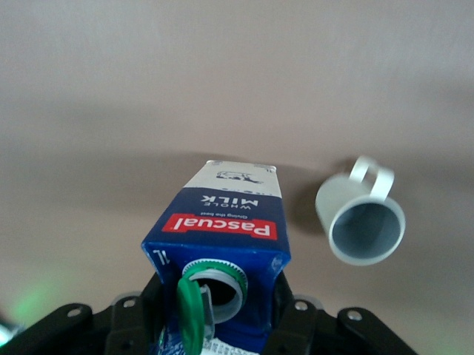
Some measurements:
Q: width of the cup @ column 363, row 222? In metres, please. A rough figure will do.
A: 0.08 metres
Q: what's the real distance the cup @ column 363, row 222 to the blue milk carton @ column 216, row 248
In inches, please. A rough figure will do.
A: 13 inches
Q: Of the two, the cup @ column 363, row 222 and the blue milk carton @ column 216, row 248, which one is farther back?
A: The cup
